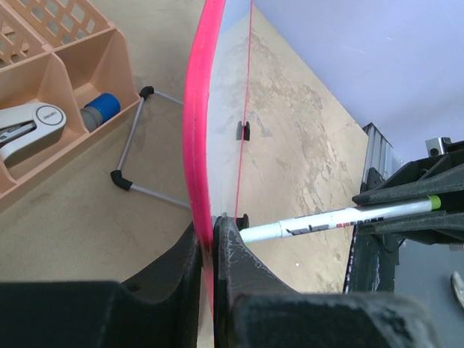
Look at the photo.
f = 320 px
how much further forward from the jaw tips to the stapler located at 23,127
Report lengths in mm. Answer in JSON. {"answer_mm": 119}
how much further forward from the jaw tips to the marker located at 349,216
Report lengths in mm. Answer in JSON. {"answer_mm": 23}
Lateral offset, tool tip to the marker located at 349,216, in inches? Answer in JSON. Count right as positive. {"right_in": 3.0}
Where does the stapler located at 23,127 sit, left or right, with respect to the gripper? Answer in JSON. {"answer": "left"}
